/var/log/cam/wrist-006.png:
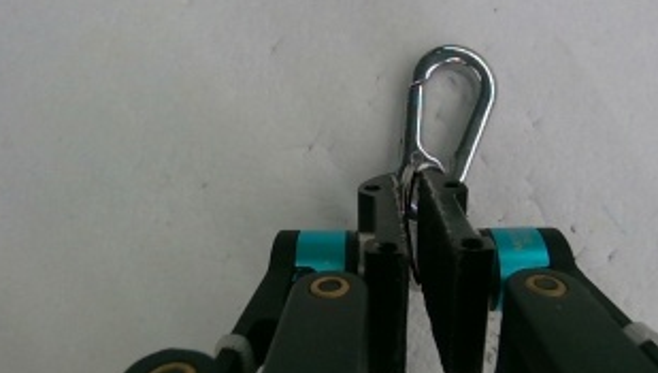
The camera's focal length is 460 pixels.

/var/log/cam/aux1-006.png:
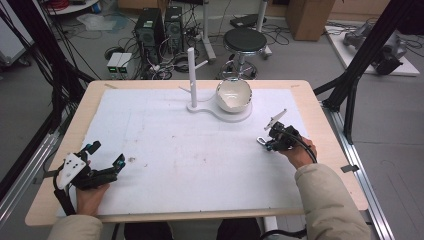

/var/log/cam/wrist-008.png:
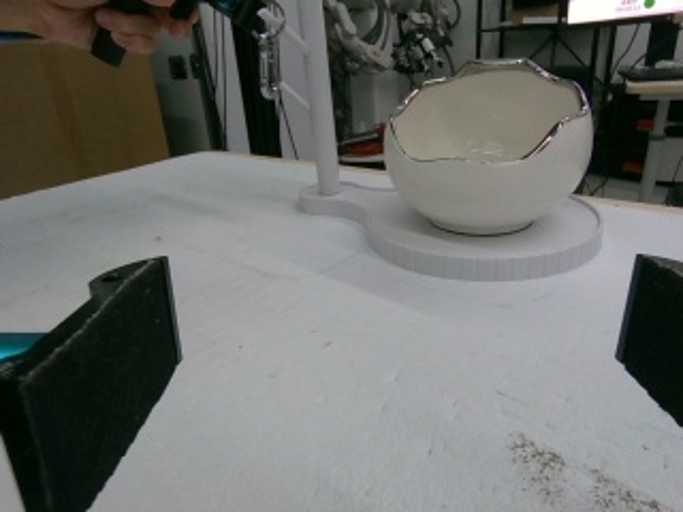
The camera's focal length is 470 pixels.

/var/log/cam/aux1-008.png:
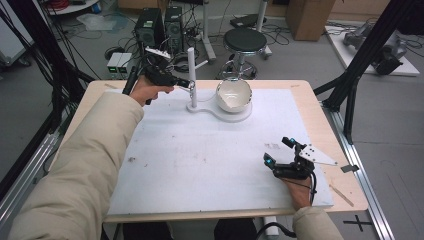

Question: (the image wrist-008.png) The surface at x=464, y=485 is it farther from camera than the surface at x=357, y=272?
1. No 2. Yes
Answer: 1

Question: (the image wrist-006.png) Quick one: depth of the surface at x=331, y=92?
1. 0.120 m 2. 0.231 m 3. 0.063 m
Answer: 1

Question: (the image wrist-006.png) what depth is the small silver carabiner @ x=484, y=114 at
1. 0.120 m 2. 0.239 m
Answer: 1

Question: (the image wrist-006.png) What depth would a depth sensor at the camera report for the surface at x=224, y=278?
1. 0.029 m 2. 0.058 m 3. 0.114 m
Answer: 3

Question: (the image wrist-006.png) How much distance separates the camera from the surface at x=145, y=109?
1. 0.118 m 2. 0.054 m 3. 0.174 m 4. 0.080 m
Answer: 1

